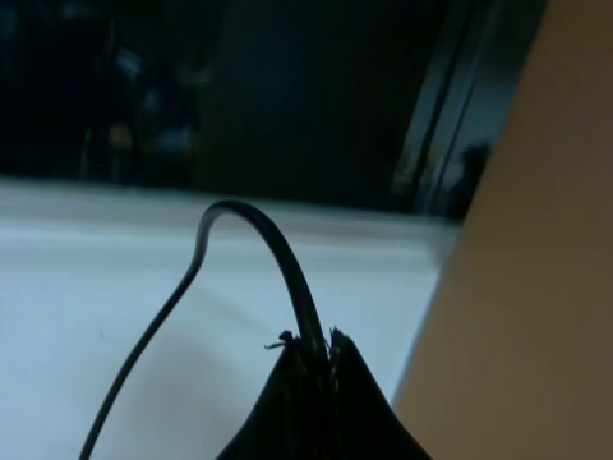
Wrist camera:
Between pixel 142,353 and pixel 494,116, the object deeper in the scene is pixel 494,116.
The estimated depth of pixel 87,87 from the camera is 9.3 inches.
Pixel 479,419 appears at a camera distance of 13.2 inches.
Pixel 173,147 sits 10.6 inches from the camera.
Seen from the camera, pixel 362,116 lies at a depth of 12.8 inches.
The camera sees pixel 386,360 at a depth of 15.9 inches.
